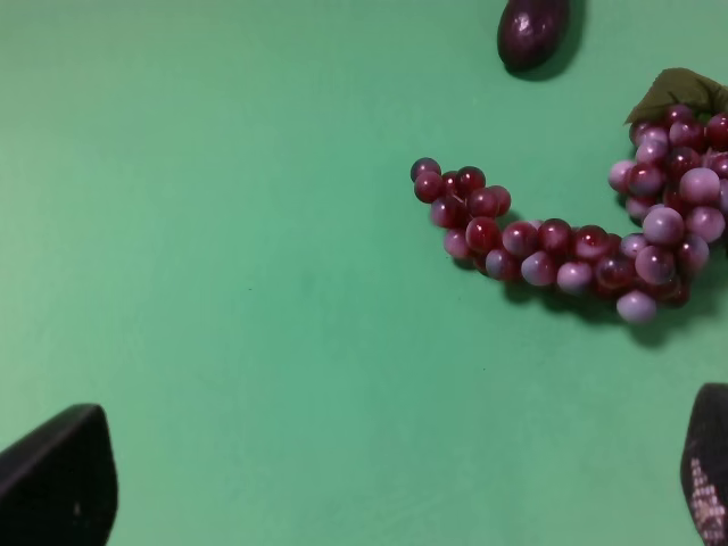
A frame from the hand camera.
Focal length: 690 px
<question>Guess how far the surface at (222, 251) is from the lens. (in cm)</question>
<answer>38.2 cm</answer>
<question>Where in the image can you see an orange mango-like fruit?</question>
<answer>I can't find the orange mango-like fruit in this picture.</answer>
<question>Next, the distance between the surface at (568, 83) and the surface at (631, 393). (in cm)</question>
<answer>21.7 cm</answer>
<question>How far is the eggplant from me, looking through this camera (cm)?</question>
<answer>42.4 cm</answer>
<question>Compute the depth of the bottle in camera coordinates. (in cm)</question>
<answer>No bottle in view, so I can't say.</answer>
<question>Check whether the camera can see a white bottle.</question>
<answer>no</answer>
